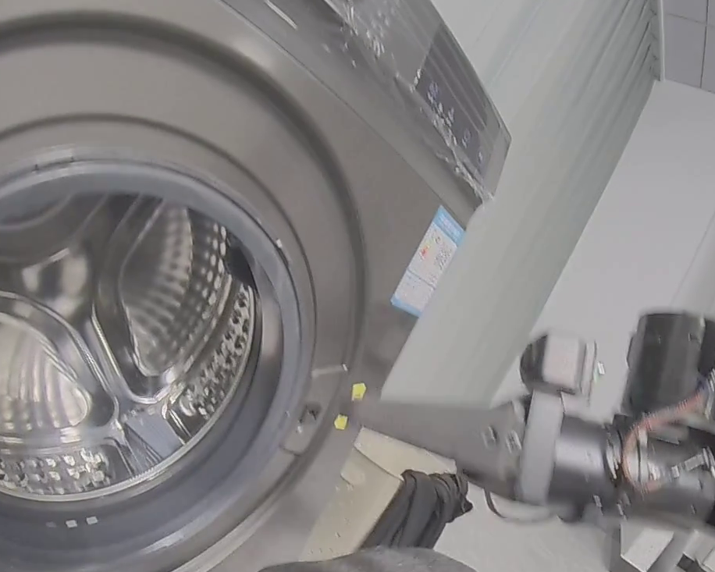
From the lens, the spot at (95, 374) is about 50.7 centimetres away.
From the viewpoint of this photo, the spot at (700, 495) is 14.8 centimetres away.
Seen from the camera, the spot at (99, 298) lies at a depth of 47.9 centimetres.
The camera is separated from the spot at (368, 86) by 29.4 centimetres.
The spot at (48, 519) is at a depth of 27.5 centimetres.
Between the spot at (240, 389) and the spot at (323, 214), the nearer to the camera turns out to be the spot at (323, 214).
